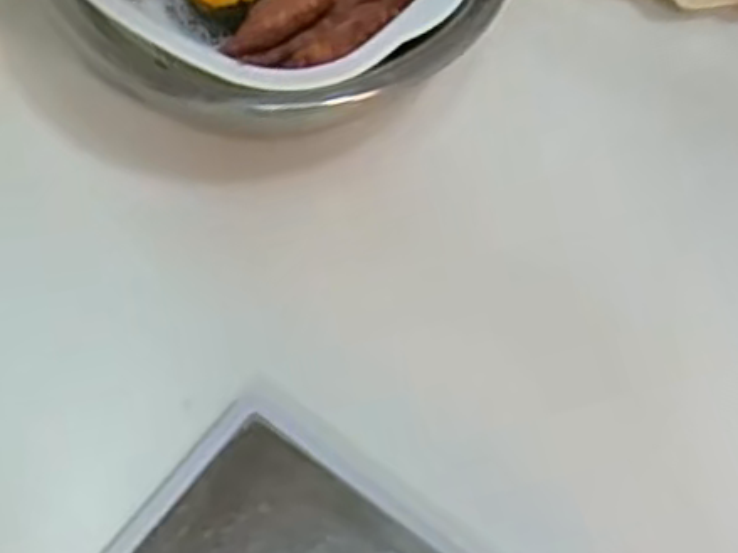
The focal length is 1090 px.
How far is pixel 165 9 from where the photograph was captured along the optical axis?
701 millimetres

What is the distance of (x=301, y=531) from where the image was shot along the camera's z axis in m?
0.553

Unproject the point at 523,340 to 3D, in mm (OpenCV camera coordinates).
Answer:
(95, 39, 718)

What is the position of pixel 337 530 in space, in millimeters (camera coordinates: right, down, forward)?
(-18, 126, 556)

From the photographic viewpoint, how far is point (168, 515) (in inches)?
21.00

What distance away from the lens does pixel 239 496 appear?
553 millimetres

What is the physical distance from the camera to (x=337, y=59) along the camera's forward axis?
59.1 centimetres

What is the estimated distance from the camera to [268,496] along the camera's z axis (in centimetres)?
55.7

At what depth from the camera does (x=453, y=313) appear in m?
0.723

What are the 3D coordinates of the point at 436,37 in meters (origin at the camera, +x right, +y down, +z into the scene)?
(0.037, -0.134, 0.613)

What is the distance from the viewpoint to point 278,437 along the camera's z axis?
0.571 m

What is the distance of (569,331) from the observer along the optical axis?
2.349ft

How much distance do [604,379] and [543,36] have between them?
0.781ft
